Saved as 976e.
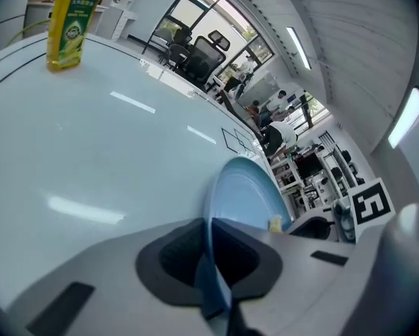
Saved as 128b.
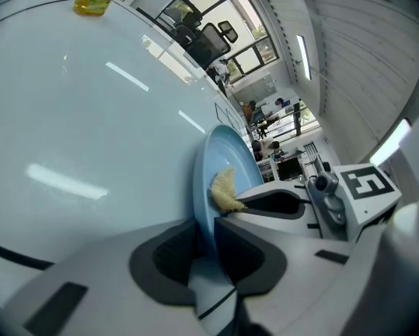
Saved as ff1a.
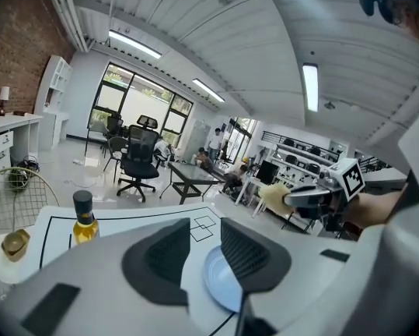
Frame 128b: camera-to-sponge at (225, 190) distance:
14 cm
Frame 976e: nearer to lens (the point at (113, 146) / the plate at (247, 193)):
the point at (113, 146)
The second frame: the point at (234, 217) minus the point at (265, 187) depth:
-3 cm
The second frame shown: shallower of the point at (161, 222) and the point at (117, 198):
the point at (117, 198)
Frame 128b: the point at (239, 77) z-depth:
371 cm
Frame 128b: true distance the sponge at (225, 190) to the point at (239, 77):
509 cm
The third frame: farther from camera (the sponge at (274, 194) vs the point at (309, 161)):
the point at (309, 161)
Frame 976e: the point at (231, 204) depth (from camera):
16 cm
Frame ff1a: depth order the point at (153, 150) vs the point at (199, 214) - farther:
the point at (153, 150)
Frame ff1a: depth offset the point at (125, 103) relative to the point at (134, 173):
168 cm
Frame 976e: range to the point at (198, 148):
19 cm
